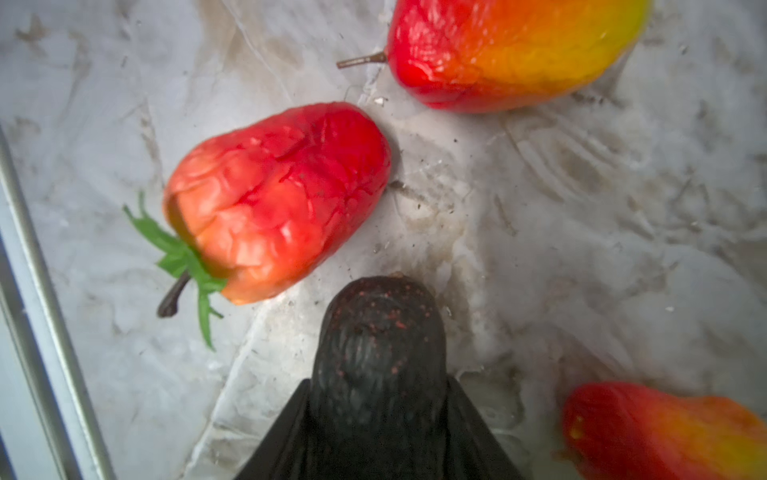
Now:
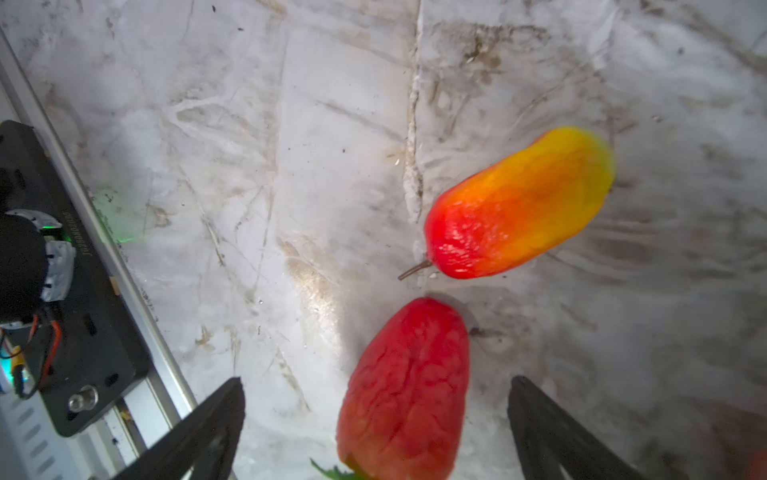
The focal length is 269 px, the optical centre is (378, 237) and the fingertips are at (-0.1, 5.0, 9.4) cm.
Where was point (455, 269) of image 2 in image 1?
[416, 59]
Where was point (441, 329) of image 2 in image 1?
[361, 139]
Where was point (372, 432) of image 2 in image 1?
[218, 179]
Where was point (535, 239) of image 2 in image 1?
[523, 59]
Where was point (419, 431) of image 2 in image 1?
[283, 205]
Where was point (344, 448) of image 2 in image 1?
[171, 188]
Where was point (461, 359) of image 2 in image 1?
[371, 184]
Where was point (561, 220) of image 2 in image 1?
[562, 46]
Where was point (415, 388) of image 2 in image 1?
[299, 166]
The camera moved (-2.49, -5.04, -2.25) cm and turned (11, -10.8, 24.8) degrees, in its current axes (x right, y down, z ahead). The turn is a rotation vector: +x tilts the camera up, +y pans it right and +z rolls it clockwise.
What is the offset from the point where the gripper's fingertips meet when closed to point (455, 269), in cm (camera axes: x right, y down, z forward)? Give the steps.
Same point in image 1: (416, 59)
Lens distortion: small
Without the rotation = (416, 59) rotated by (-11, 10.8, -24.8) degrees = (399, 112)
Disparity in y = 112 - 269 = -157 px
Pixels from centre = 112 - 237 = -125 px
Depth = (focal length · move down - pixels from centre · move ahead) / disparity = (269 · (-5.04) - (-125) · (-2.25)) / (-157) = (-1355.76 - 281.25) / (-157) = -1637.01 / (-157) = 10.4 cm
Right of the camera = (x - centre x) · depth / focal length = (455 - 378) · 10.4 / 269 = 3.0 cm
Down from the camera = (y - centre y) · depth / focal length = (269 - 237) · 10.4 / 269 = 1.2 cm
From the fingertips = (right, down, depth) - fingertips = (3.0, 1.2, 10.4) - (-0.1, 5.0, 9.4) = (3.1, -3.8, 1.0) cm
Between the fingers? no
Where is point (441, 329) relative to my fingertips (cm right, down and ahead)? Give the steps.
Same point in image 1: (361, 139)
Lens distortion: small
Without the rotation = (361, 139) rotated by (-11, 10.8, -24.8) degrees = (383, 198)
Disparity in y = 198 - 329 = -131 px
Pixels from centre = 198 - 237 = -39 px
Depth = (focal length · move down - pixels from centre · move ahead) / disparity = (269 · (-5.04) - (-39) · (-2.25)) / (-131) = (-1355.76 - 87.75) / (-131) = -1443.51 / (-131) = 11.0 cm
Right of the camera ≈ 2.6 cm
Down from the camera ≈ 3.5 cm
From the fingertips = (right, down, depth) - fingertips = (2.6, 3.5, 11.0) - (-0.1, 5.0, 9.4) = (2.7, -1.5, 1.6) cm
Between the fingers? no
